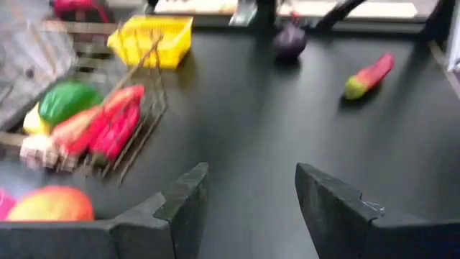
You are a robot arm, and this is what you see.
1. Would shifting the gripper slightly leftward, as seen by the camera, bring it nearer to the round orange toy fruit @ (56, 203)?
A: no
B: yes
B
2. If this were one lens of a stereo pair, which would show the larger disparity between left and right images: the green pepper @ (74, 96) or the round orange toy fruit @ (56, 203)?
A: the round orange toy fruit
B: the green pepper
A
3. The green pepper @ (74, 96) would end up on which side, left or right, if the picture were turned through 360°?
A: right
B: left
B
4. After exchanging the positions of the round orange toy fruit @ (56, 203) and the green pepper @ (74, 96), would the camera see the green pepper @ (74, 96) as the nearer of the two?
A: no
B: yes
B
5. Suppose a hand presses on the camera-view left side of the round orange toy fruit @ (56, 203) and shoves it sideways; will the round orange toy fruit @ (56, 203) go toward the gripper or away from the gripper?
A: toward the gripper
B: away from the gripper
A
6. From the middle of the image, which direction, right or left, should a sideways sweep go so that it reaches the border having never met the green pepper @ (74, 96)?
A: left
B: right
B
